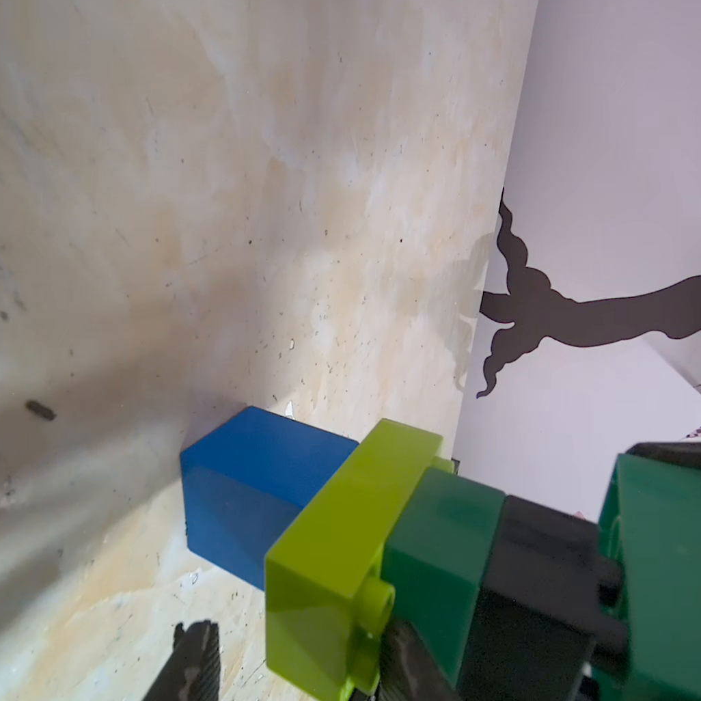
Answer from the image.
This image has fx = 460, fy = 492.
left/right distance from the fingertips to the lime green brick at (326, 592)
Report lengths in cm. right by 0.6 cm
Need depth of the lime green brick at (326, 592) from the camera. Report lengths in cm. about 8.5 cm
